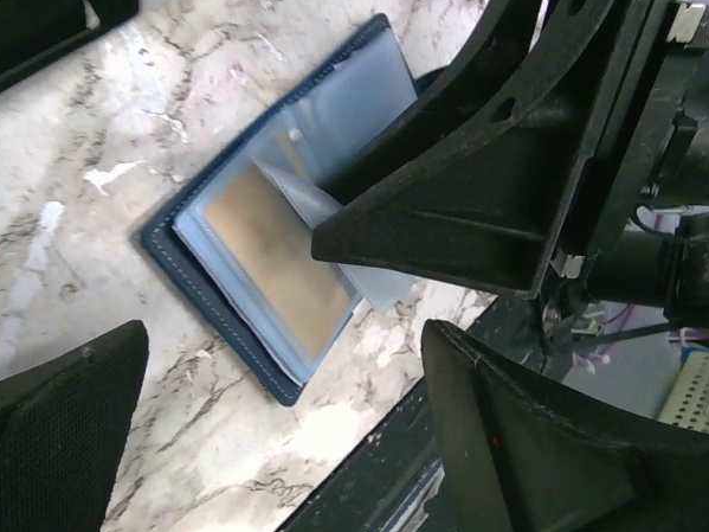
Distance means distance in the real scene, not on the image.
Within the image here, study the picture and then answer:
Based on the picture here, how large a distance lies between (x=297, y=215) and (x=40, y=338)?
4.34 inches

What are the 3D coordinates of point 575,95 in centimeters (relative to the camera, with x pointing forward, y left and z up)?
(15.4, -6.4, 4.9)

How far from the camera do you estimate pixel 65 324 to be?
0.517ft

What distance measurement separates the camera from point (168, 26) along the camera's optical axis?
0.570 feet

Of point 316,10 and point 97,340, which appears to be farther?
point 316,10

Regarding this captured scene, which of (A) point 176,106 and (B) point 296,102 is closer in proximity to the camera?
(A) point 176,106

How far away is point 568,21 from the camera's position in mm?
144

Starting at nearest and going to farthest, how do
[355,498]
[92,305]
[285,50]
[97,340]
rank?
[97,340] → [92,305] → [285,50] → [355,498]

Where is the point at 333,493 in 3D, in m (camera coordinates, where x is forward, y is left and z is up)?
(0.262, 0.011, -0.117)

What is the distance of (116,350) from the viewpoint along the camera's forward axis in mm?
118

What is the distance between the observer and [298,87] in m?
0.22

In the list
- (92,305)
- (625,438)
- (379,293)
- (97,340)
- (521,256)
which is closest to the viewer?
(625,438)

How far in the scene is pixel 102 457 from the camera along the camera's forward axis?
4.30 inches

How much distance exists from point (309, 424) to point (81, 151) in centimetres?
15.7

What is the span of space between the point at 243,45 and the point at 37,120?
84mm

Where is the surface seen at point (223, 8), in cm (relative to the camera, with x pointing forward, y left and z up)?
(18.9, 5.0, 9.7)

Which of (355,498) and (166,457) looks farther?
(355,498)

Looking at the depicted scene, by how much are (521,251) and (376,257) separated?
5.0 centimetres

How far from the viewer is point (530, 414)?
0.08 metres

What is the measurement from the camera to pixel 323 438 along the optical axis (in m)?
0.25

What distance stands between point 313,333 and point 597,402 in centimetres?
15.2

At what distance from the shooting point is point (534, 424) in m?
0.08

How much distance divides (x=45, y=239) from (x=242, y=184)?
0.07 m
